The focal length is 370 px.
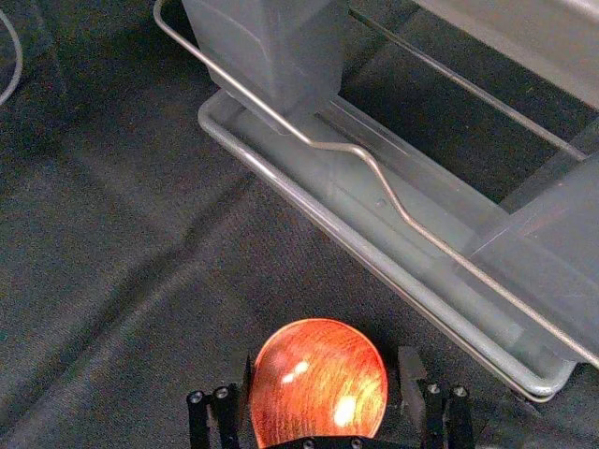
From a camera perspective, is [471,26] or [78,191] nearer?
[471,26]

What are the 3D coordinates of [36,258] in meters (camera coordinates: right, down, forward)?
(-0.151, 0.019, 0.210)

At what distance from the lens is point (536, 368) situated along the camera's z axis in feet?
0.557

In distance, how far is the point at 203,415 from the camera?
4.79 inches

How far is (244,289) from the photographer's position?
0.662 feet

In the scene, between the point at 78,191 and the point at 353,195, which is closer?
the point at 353,195

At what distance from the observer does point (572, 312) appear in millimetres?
121

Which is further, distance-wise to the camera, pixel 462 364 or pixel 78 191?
pixel 78 191

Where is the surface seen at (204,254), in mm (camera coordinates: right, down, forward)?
(-53, 17, 209)

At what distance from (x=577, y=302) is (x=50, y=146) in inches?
11.24

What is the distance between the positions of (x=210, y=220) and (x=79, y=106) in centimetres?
12.6

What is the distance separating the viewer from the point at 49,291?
0.204 meters

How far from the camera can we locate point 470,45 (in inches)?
9.98

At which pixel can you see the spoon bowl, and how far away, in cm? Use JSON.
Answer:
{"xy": [320, 382], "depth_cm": 16.8}

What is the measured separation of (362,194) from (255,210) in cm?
6.2

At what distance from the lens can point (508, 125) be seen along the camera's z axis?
0.768 feet

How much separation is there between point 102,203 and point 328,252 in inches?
5.45

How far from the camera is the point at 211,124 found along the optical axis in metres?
0.217
